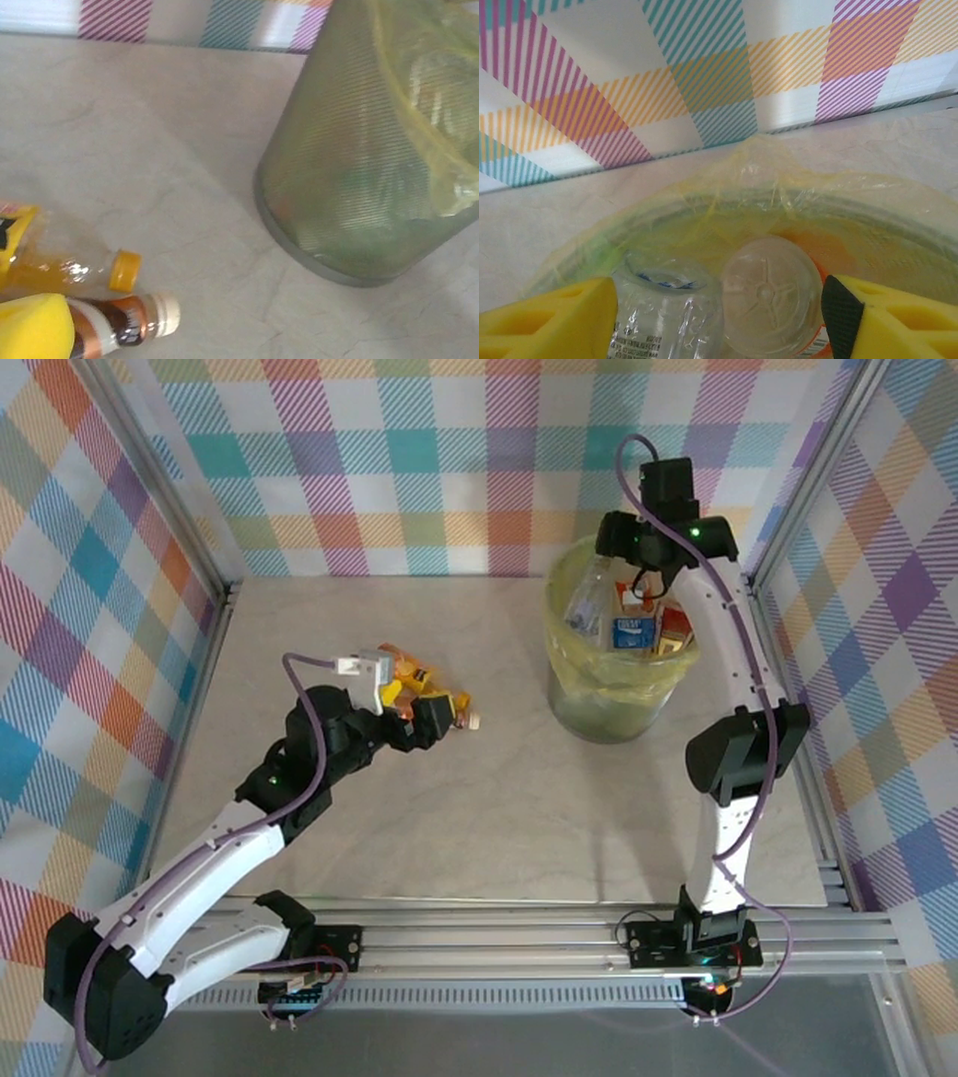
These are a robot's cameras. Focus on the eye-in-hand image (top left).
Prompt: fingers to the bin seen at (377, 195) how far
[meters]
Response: It's 0.279 m.

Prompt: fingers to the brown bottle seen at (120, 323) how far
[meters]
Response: It's 0.242 m.

